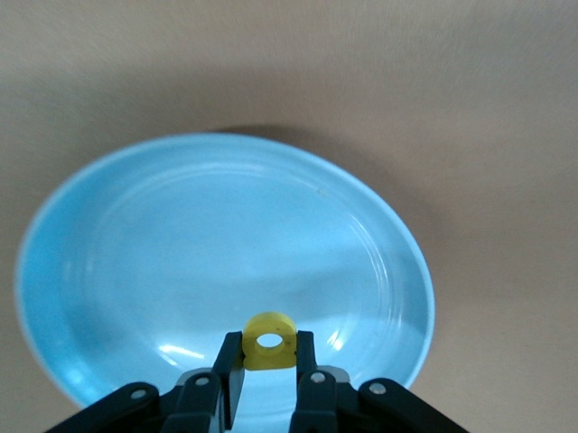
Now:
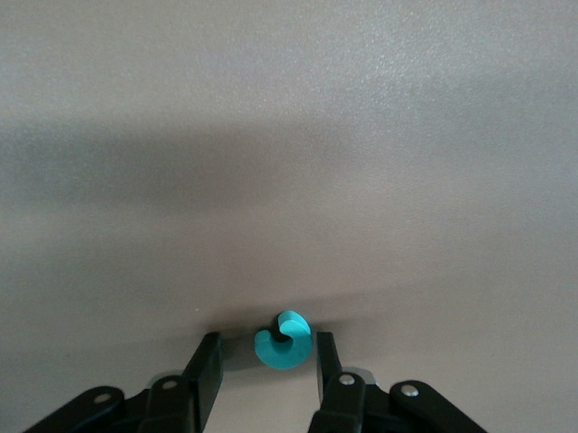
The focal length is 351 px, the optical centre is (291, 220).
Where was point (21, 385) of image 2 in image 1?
[548, 180]
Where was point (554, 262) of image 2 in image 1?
out of view
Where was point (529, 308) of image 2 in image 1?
out of view
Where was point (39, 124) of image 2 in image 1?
out of view
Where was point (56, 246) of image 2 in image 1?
out of view
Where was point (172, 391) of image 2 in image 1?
on the gripper
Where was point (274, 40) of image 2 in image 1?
out of view
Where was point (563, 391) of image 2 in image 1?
out of view
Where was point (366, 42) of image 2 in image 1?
out of view
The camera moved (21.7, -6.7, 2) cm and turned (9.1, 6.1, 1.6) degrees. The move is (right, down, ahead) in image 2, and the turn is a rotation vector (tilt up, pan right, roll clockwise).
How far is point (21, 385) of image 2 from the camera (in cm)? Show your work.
Match in image 1: (548, 180)
Lens distortion: small
With the camera's turn undone = (548, 180) rotated by (-9.1, -6.1, -1.6) degrees = (493, 231)
Shift in x = 493 − 21 = 472 px
Pixels from centre = 493 − 291 = 202 px
Depth = (focal length × move right − pixels from centre × move ahead) / shift = (351 × 21.7 − 202 × 2) / 472 = (7616.7 − 404) / 472 = 7212.7 / 472 = 15.3 cm
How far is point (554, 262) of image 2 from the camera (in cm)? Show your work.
Match in image 1: out of view, so can't triangulate
Depth by eye ≈ 16.2 cm
